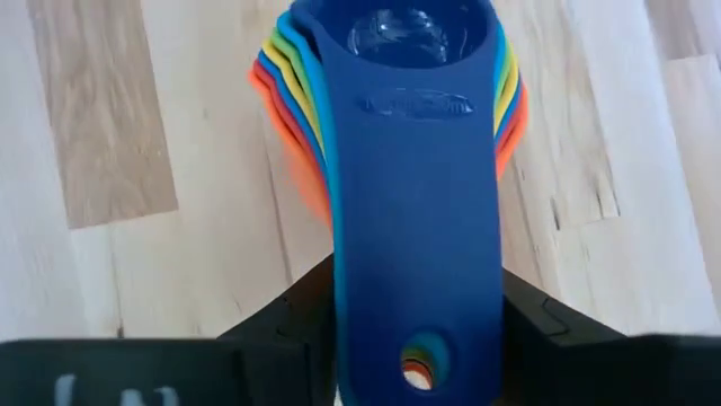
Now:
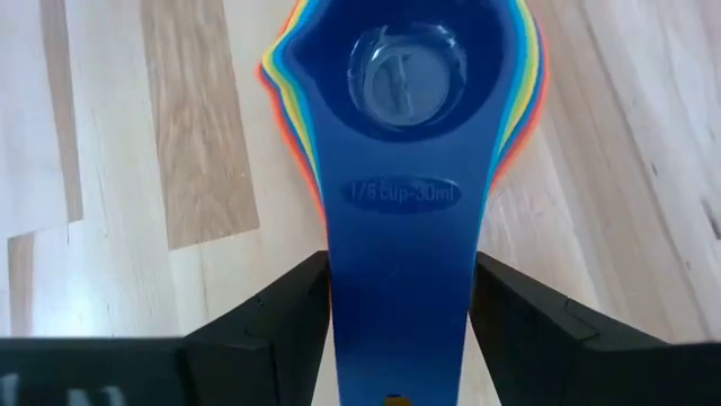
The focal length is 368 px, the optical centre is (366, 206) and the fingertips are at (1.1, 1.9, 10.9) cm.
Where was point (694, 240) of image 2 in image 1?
[543, 232]
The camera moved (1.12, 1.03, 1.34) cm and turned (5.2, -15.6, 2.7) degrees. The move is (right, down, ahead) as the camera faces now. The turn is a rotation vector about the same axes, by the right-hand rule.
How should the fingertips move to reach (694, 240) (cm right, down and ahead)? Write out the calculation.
Match in image 1: (543, 232)
Lens distortion: small
Without the rotation = (543, 232) rotated by (-5.2, 15.6, -2.7) degrees = (694, 262)
Disparity in y = 262 - 240 = 22 px
Pixels from centre = 262 - 206 = 56 px
Depth = (focal length · move down - pixels from centre · move ahead) / disparity = (368 · 1.03 - 56 · 1.34) / 22 = (379.04 - 75.04) / 22 = 304 / 22 = 13.8 cm
Right of the camera ≈ 12.5 cm
Down from the camera ≈ 1.3 cm
Offset = (right, down, depth) - fingertips = (12.5, 1.3, 13.8) - (1.1, 1.9, 10.9) = (11.4, -0.6, 2.9) cm
Is that point where the fingertips would close? no
